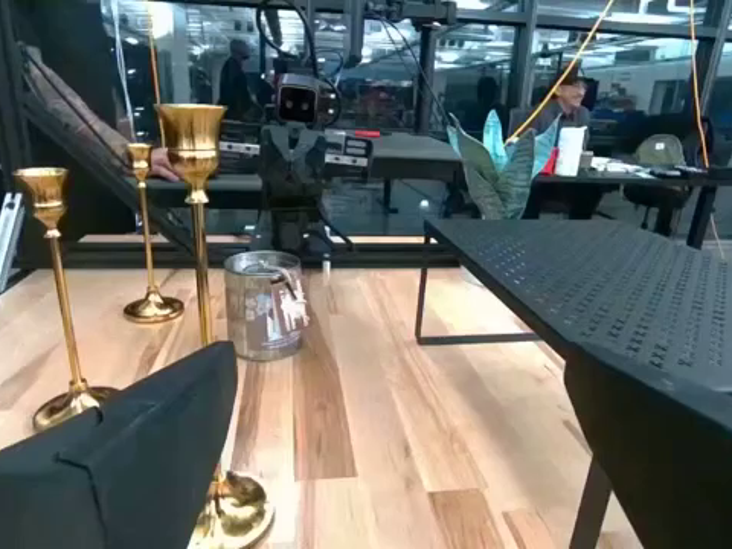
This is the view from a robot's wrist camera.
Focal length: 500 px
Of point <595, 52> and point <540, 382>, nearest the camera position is point <540, 382>.
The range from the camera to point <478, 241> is 43.9 centimeters.
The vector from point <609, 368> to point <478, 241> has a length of 35.6 centimeters.
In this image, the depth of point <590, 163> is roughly 262.9 centimeters.
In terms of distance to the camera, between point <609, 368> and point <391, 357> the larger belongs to point <391, 357>.
